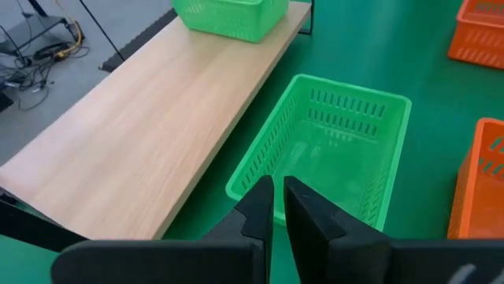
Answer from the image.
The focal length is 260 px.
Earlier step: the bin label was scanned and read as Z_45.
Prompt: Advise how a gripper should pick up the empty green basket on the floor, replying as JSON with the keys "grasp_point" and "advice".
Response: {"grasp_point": "rim", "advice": "Pinch the rim gently and lift slowly, keeping the basket level."}

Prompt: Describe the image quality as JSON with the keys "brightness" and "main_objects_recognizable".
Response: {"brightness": "adequate", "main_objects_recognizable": true}

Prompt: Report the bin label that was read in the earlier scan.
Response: The bin label was read as Z_45.

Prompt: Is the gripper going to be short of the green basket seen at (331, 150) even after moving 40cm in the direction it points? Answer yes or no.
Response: No.

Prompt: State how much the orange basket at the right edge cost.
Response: The photo doesn't show what the orange basket cost, so I can't tell.

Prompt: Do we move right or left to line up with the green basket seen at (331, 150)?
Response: Right.

